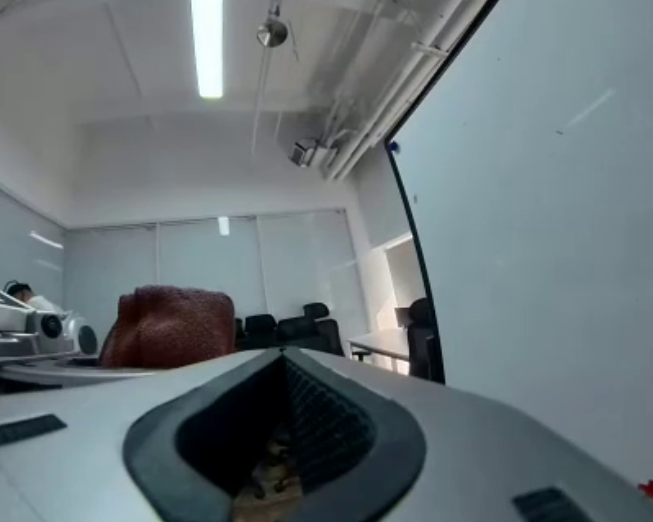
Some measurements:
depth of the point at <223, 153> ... 2.74 m
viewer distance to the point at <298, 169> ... 3.07 m
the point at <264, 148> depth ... 2.94 m
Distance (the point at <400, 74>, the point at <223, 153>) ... 2.21 m
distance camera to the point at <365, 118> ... 2.18 m
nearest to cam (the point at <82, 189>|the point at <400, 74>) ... the point at <400, 74>
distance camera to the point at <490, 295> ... 0.47 m
